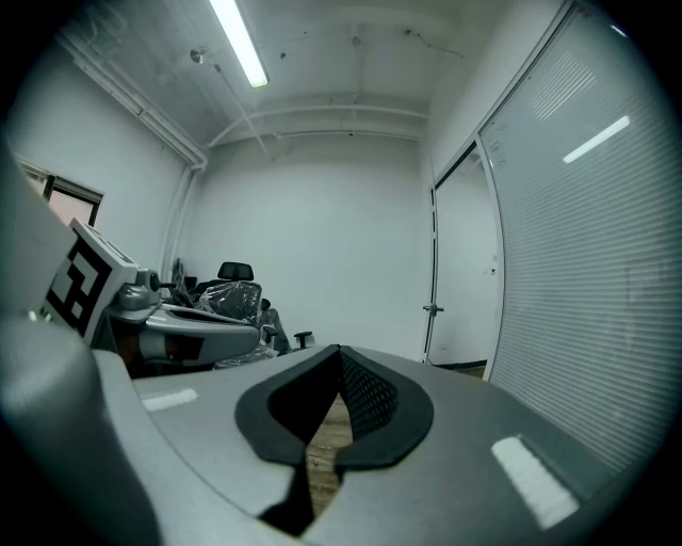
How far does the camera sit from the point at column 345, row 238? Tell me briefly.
The point at column 345, row 238 lies at roughly 70.1 inches from the camera.
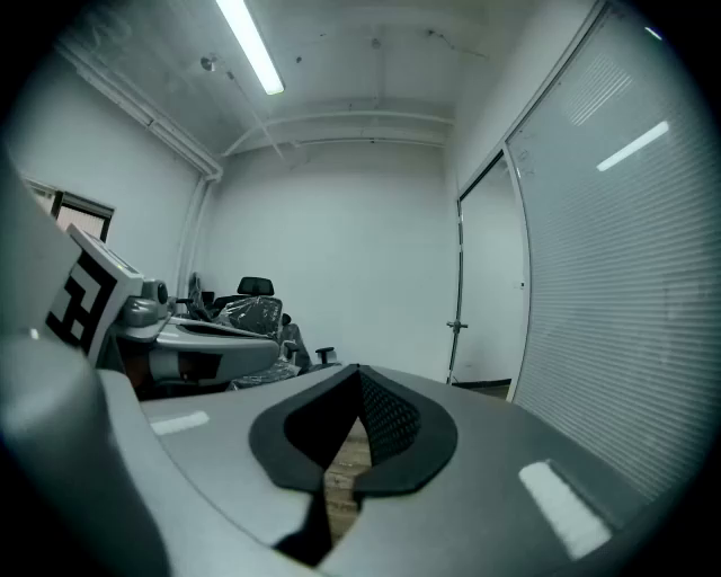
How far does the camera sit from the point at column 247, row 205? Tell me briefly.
The point at column 247, row 205 lies at roughly 78.2 inches from the camera.
